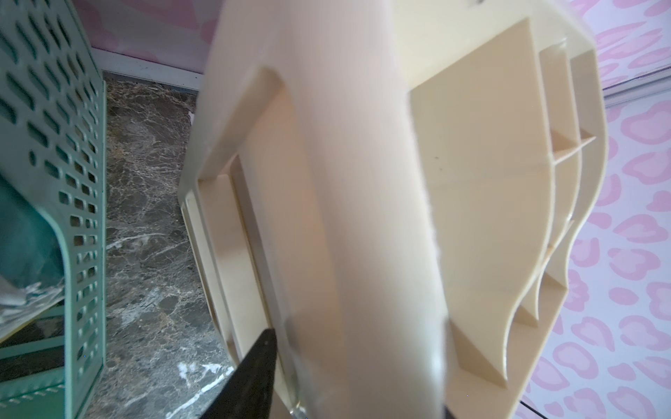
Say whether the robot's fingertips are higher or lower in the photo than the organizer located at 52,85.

The robot's fingertips are lower in the photo.

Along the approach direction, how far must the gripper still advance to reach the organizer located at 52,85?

0.083m forward.

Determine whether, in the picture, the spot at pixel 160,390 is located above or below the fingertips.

In the picture, the spot at pixel 160,390 is below the fingertips.

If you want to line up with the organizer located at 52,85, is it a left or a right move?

Easy: left.

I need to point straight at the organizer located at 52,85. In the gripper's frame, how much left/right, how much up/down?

It's 0.153m left and 0.087m up in the gripper's frame.

